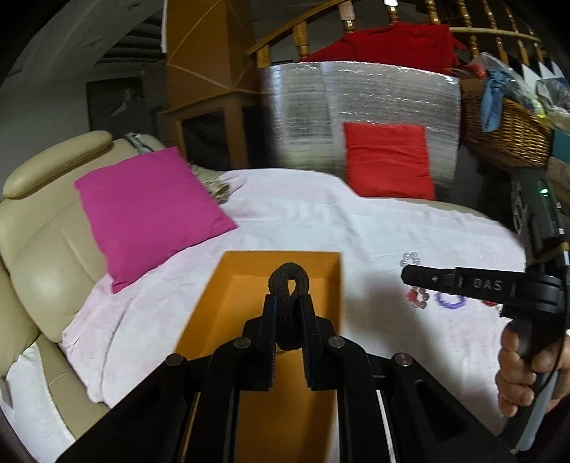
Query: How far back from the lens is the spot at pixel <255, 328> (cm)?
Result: 9.5
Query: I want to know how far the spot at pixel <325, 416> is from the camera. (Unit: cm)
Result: 19.0
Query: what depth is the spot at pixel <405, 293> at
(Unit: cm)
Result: 33.1
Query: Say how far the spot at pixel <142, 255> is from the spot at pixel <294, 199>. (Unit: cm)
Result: 46.8
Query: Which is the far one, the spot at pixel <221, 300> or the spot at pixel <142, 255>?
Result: spot at pixel <142, 255>
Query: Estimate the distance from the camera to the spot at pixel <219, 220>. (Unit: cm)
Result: 59.6
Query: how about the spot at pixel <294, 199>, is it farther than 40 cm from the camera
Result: yes
